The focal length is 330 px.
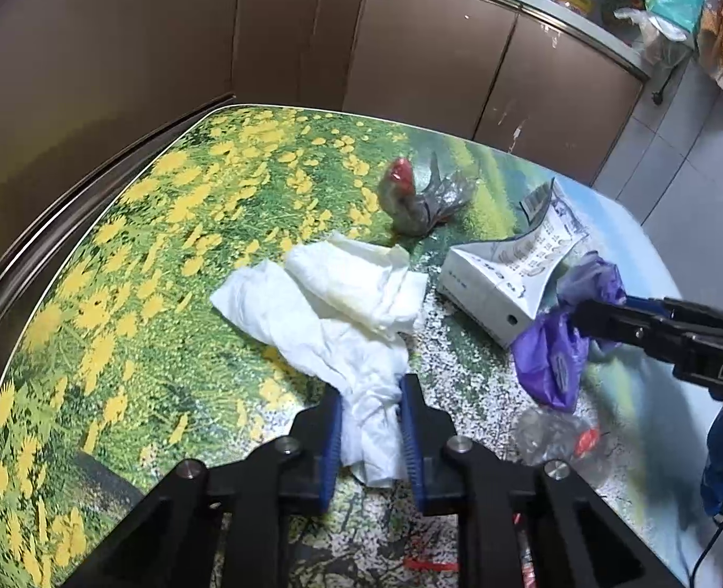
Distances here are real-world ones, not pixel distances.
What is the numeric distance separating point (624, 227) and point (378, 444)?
40.5 cm

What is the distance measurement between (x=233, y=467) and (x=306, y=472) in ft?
0.067

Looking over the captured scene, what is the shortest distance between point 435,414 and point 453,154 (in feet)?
0.947

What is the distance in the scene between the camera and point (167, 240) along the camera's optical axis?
0.174 m

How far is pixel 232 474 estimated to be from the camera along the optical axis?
0.232ft

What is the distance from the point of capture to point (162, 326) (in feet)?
0.455

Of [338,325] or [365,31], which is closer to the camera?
[338,325]

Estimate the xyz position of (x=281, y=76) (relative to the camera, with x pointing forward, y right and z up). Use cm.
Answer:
(55.0, -17.1, 45.2)

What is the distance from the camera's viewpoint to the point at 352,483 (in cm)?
11.0

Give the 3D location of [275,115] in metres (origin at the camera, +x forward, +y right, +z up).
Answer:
(0.309, -0.097, 0.196)

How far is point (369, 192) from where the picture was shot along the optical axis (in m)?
0.233

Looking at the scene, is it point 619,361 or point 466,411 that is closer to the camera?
point 466,411

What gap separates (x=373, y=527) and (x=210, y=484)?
67 mm

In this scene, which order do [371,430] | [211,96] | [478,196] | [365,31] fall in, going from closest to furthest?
[371,430], [478,196], [211,96], [365,31]

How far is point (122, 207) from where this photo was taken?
189 mm

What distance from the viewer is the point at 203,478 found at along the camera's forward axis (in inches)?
2.54

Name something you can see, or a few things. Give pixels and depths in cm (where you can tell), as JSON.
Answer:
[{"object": "cluttered countertop", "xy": [582, 20]}, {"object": "purple wrapper", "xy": [552, 359], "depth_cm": 14.8}, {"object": "crumpled white tissue", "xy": [336, 306], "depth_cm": 13.2}]

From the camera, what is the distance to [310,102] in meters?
0.748
